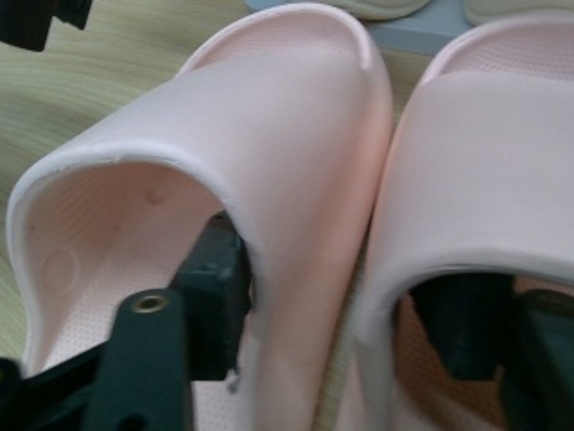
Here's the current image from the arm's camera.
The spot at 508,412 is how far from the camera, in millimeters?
About 69 mm
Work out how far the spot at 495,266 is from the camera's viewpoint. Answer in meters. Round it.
About 0.06 m
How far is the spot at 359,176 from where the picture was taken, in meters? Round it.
About 0.13 m
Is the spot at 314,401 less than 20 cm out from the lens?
Yes
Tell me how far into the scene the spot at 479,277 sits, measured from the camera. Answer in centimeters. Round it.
About 7 cm
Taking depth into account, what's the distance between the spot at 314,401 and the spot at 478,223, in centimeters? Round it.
About 7 cm
